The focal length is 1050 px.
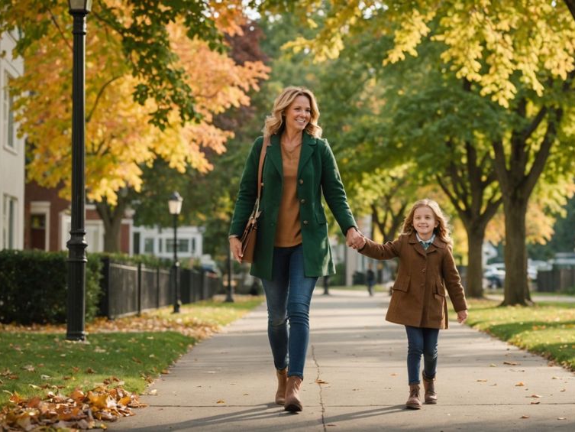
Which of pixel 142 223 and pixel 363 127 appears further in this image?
pixel 142 223

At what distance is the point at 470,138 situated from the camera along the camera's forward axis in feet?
85.3

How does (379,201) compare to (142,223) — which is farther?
(379,201)

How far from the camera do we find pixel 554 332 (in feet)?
48.9

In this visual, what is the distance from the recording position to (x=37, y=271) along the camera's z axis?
17362 millimetres

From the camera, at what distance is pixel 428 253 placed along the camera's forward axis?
771cm

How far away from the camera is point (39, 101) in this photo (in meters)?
22.1

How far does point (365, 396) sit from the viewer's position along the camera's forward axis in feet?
27.0

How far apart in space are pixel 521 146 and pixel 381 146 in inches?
149

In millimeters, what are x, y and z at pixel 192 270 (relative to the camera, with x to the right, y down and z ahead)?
(-3025, 1733, 33729)

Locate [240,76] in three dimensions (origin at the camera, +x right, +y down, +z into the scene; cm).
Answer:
(-109, -326, 2473)

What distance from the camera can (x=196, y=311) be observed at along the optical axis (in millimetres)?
24949

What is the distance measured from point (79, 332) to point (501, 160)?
1712 cm

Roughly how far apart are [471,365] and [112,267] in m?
9.94

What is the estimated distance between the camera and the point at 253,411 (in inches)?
289

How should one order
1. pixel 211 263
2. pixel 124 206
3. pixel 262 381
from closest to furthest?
pixel 262 381 < pixel 124 206 < pixel 211 263

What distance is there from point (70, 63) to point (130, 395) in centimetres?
1450

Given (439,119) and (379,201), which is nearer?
(439,119)

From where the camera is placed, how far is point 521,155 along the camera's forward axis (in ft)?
91.3

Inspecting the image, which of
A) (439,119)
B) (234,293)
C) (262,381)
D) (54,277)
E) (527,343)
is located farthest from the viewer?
(234,293)

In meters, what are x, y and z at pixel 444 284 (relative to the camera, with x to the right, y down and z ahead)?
(1.18, 0.52, 7.87)

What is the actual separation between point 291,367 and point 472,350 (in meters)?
6.11

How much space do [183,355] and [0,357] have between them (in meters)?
2.50
